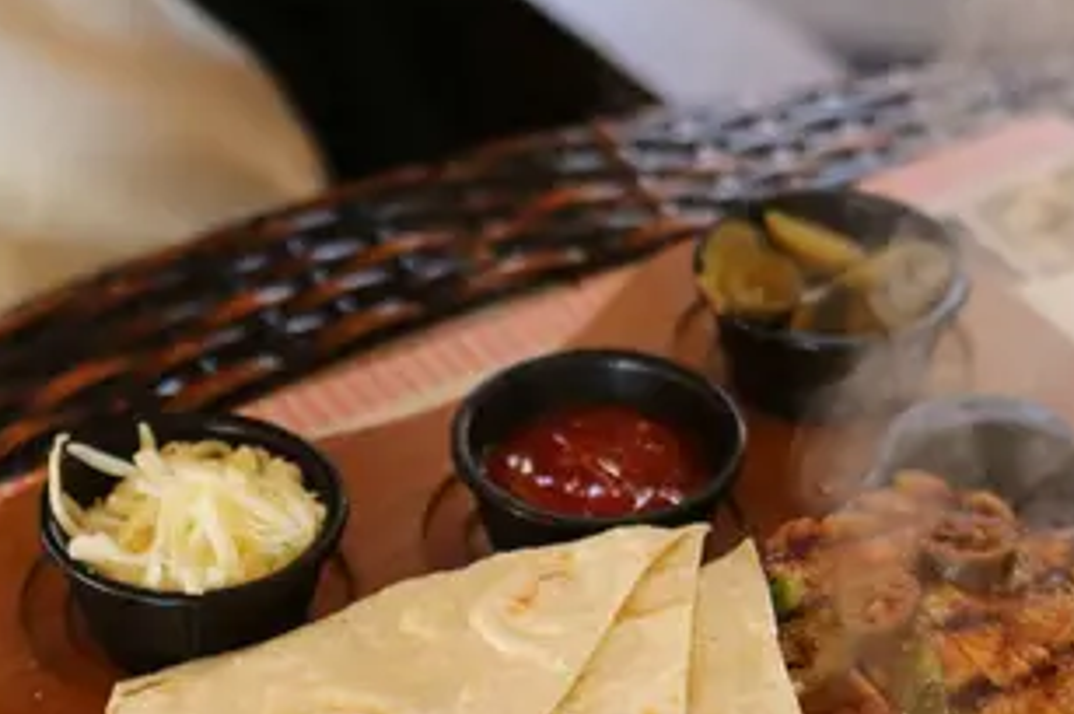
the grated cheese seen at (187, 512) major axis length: 6.6 cm.
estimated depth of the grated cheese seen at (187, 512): 83.5 cm.
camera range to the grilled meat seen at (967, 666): 82.2 cm.
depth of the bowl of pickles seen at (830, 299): 95.8 cm.
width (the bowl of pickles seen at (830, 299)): 7.2 cm.
